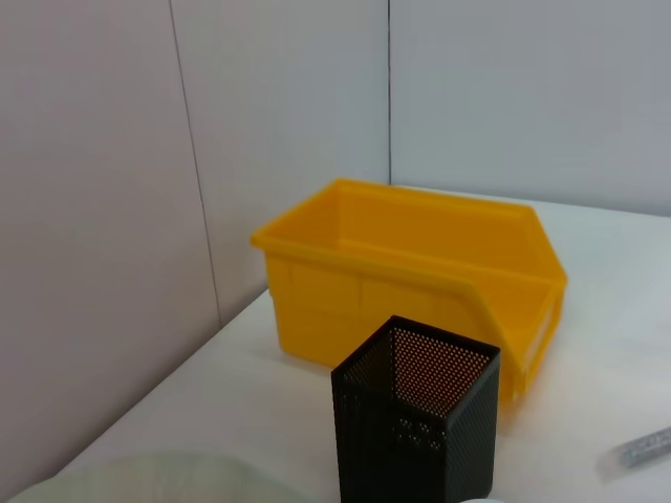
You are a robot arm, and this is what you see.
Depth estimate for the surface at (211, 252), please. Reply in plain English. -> The surface at (211, 252) appears at a camera distance of 58.8 centimetres.
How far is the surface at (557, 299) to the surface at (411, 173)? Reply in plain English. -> The 3D distance between the surface at (557, 299) and the surface at (411, 173) comes to 42.4 centimetres.
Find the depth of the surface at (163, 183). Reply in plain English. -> The camera sees the surface at (163, 183) at a depth of 51.8 centimetres.
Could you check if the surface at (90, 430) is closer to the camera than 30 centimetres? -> no
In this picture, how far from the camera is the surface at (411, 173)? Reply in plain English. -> The surface at (411, 173) is at a depth of 90.5 centimetres.
